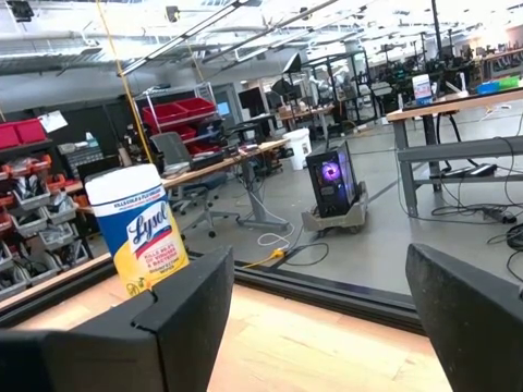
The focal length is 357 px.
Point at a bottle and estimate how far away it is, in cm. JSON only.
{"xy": [138, 231], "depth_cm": 51.2}
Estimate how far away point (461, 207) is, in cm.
252.2
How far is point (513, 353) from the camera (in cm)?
6.3
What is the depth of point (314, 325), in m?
0.406
